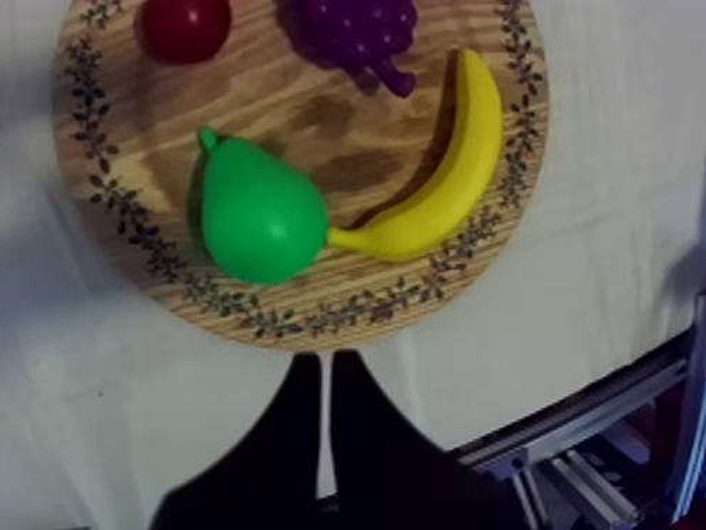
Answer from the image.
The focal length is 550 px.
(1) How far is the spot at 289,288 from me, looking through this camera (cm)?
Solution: 36.0
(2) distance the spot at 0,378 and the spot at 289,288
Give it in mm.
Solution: 217
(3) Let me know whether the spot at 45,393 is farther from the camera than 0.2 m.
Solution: yes
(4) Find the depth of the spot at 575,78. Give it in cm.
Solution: 39.4
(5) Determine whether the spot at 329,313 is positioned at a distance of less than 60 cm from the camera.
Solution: yes
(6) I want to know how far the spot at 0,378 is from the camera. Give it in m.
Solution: 0.316
